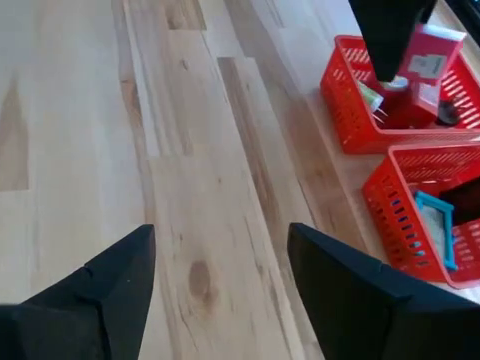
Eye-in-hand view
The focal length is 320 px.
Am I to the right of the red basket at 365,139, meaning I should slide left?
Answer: No.
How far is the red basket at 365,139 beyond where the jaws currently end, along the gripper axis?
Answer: 18.4 centimetres.
